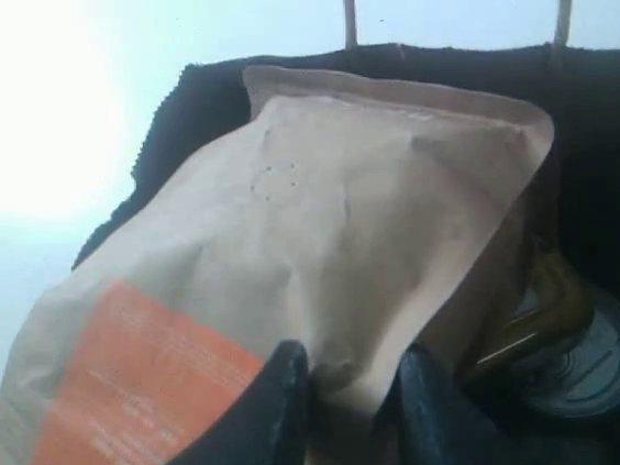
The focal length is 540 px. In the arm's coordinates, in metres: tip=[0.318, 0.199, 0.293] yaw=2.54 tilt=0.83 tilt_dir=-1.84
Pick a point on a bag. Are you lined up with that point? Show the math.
Bag: pixel (350, 225)
Spot straight below the gripper: (348, 383)
Offset right in the picture: about -0.001 m
Offset up in the picture: about 0.040 m
Picture right, in the arm's axes = (cos(yaw), sin(yaw)) = (cos(2.54), sin(2.54)) = (-0.824, 0.566)
Picture up, in the arm's axes = (-sin(yaw), cos(yaw)) = (-0.566, -0.824)
Move = offset right * picture right + offset up * picture up = -0.001 * (-0.824, 0.566) + 0.040 * (-0.566, -0.824) = (-0.022, -0.034) m
Goal = tip + move = (0.318, 0.199) + (-0.022, -0.034) = (0.296, 0.165) m
Distance to move = sqrt((-0.022)^2 + (-0.034)^2) = 0.040 m
Lined up (within 0.02 m)? 0.040 >= 0.02, so no
